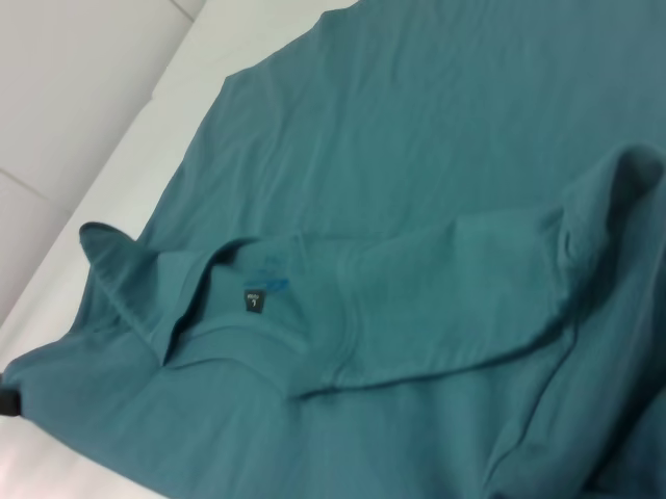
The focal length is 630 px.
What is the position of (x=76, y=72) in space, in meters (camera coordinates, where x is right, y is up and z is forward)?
(-0.399, 0.275, 0.968)

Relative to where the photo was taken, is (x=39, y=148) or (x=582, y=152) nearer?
(x=582, y=152)

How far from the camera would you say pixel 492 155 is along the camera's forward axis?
0.33m

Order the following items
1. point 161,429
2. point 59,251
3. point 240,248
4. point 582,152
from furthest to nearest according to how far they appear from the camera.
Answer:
point 59,251 → point 240,248 → point 161,429 → point 582,152

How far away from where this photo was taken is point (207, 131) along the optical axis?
655 mm

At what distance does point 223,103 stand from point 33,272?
18.18 inches

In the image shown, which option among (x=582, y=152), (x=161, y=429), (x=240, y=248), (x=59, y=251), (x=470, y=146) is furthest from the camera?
(x=59, y=251)

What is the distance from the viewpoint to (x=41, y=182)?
3.104 ft

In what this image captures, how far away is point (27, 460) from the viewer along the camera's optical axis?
1.777ft

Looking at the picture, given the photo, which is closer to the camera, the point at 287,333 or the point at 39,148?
the point at 287,333

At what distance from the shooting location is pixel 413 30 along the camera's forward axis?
0.47 meters

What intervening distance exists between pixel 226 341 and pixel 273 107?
0.824 ft

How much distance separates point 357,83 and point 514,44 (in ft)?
0.47

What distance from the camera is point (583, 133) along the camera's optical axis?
30.4 cm

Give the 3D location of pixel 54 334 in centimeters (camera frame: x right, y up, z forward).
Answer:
(-30.5, -8.8, 68.3)

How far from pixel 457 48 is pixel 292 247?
168mm

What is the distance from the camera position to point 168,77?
0.97 meters

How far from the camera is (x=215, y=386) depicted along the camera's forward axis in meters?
0.39

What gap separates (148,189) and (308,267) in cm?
40.5

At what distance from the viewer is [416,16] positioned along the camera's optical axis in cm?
47.4

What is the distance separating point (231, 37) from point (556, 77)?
0.58 meters

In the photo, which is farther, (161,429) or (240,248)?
(240,248)

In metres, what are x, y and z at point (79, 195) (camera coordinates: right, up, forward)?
(-0.401, 0.088, 0.982)
